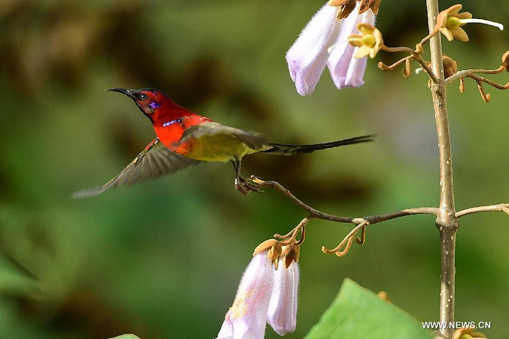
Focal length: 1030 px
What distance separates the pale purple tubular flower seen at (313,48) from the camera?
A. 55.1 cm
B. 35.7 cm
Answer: A. 55.1 cm
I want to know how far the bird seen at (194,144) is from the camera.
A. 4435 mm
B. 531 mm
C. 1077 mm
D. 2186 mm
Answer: B. 531 mm
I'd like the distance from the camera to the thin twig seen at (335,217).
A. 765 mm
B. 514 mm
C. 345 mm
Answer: B. 514 mm
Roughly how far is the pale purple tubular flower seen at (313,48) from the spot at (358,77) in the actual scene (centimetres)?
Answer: 2.9 cm
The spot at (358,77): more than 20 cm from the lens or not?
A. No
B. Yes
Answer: B. Yes
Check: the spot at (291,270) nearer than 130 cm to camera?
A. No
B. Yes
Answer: B. Yes
